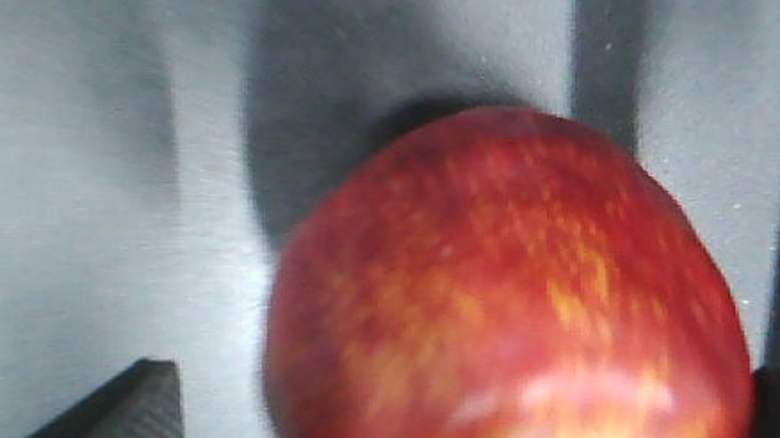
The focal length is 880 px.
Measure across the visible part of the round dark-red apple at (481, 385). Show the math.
Real span: about 6.1 cm
Edges: (266, 385), (752, 385)
Apparent span = 752 - 266 = 486 px
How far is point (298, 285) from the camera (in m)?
0.117
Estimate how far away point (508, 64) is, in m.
0.151
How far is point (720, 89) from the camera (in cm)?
16.0
